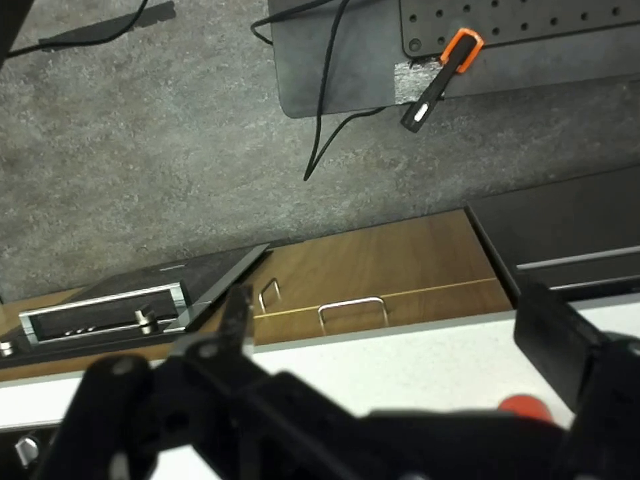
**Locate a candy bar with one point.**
no candy bar in view

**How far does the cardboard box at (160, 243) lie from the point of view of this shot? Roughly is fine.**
not found

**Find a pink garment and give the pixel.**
pink garment not visible

